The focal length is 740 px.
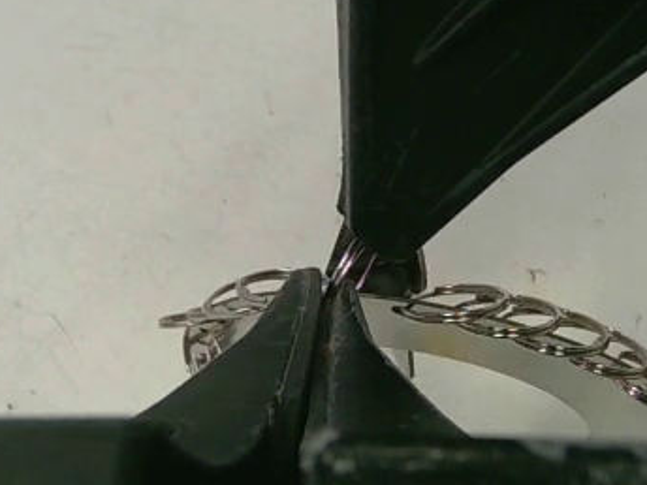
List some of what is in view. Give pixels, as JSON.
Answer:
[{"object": "keyring", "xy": [557, 337]}]

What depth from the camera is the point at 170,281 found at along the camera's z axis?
37.3 centimetres

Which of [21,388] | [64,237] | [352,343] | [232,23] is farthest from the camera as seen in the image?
[232,23]

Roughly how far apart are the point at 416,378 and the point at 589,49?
0.23 meters

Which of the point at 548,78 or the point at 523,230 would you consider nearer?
the point at 548,78

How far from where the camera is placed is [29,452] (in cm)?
3.4

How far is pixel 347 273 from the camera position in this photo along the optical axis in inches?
5.56

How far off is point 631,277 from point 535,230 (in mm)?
50

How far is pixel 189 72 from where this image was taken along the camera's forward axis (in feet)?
1.55

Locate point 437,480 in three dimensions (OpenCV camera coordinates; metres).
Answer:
(0.005, 0.010, 0.033)

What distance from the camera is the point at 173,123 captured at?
1.460ft

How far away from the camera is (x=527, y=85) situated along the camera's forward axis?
116mm

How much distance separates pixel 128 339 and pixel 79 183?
11.5 centimetres

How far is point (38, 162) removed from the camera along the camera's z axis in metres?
0.44

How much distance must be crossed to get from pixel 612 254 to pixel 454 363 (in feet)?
0.32

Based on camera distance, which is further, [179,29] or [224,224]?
[179,29]

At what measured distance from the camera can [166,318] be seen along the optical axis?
0.35 m

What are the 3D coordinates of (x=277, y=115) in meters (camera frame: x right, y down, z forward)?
(-0.027, -0.076, 0.438)
